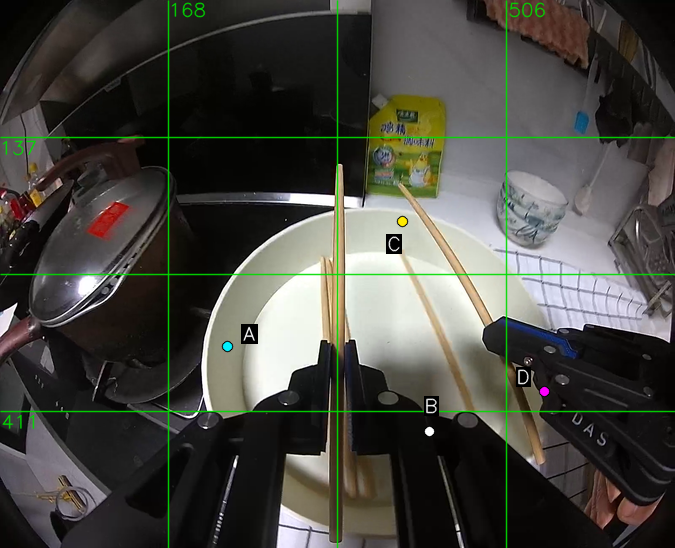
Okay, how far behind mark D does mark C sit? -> 19.4 cm
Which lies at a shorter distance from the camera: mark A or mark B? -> mark B
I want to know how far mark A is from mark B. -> 17.8 cm
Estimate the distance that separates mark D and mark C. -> 22.3 cm
